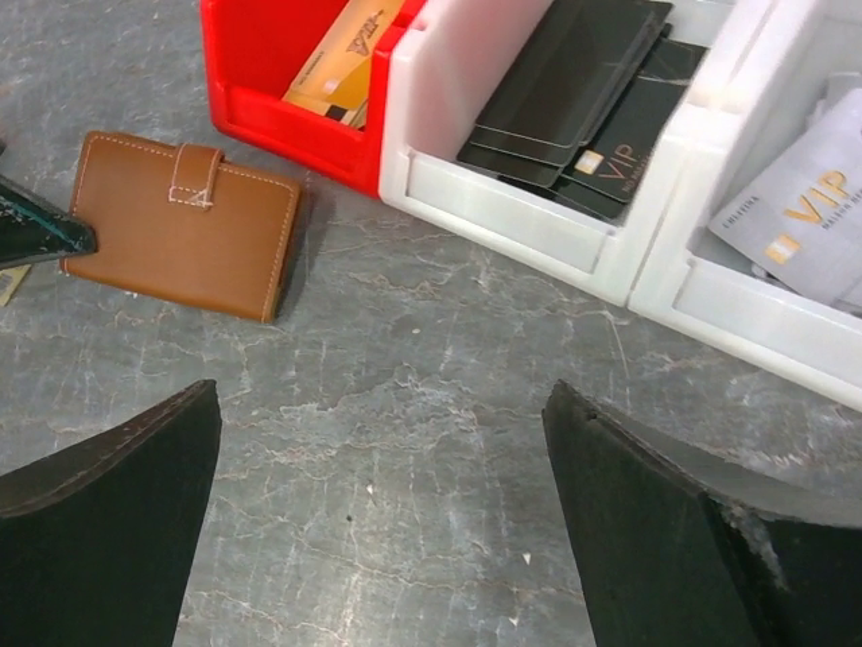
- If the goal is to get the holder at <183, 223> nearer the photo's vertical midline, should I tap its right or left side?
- Left.
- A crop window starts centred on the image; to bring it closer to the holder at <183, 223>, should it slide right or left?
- Left.
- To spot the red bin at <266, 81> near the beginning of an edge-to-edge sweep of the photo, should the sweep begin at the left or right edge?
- Left.
